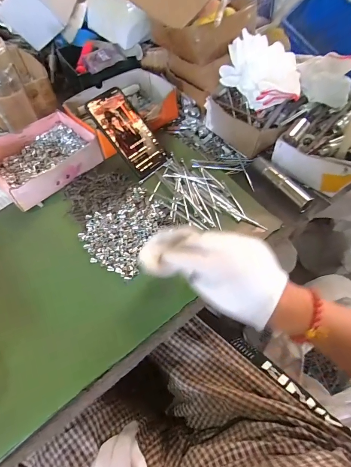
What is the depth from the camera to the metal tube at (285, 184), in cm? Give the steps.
Opposite edges: (254, 158), (308, 206)
Real size across the view: about 12.3 cm
Size in pixels = sqrt((308 - 254)^2 + (206 - 158)^2) = 72 px
Focal length: about 280 px
Distance = focal length * real size / size in pixels = 280 * 12.3 / 72 = 47.8 cm
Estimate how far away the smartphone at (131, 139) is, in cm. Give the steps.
Opposite edges: (99, 95), (156, 170)
Real size across the view: about 17.0 cm
Size in pixels = sqrt((156 - 99)^2 + (170 - 95)^2) = 94 px
Distance = focal length * real size / size in pixels = 280 * 17.0 / 94 = 50.6 cm
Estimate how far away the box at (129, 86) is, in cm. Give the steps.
Opposite edges: (87, 130), (170, 83)
Real size across the view: about 19.5 cm
Size in pixels = sqrt((170 - 87)^2 + (130 - 83)^2) = 95 px
Distance = focal length * real size / size in pixels = 280 * 19.5 / 95 = 57.5 cm
